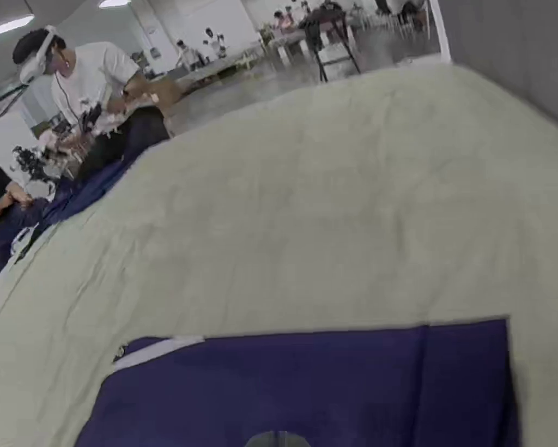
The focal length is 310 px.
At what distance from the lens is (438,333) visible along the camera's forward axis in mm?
176

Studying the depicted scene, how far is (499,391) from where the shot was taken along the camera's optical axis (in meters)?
0.139

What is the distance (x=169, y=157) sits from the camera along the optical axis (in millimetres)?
888

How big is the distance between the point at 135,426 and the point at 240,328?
0.434 feet

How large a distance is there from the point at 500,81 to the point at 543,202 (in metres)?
0.465

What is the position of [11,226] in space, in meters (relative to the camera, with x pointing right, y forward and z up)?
(-1.808, 1.617, 0.105)

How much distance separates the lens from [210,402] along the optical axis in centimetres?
19.3

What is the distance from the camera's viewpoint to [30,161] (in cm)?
333.4

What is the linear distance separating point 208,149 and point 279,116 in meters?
0.195

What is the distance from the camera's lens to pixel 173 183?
0.673 metres

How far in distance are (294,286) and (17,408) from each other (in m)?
0.477

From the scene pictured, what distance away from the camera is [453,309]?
214mm

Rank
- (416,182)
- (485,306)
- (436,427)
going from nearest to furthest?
(436,427) → (485,306) → (416,182)

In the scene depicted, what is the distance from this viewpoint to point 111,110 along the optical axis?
1295 millimetres

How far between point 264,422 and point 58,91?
1.659 meters

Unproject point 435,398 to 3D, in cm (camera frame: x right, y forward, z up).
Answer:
(9.2, 14.3, -9.6)

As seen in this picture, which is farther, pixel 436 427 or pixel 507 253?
pixel 507 253

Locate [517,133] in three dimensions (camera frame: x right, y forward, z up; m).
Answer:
(0.362, 0.386, 0.164)

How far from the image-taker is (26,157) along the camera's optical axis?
3.307 metres

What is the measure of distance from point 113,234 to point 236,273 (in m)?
0.396

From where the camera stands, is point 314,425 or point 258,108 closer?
point 314,425

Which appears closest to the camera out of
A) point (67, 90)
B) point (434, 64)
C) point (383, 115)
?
point (383, 115)

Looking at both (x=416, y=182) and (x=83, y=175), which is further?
(x=83, y=175)
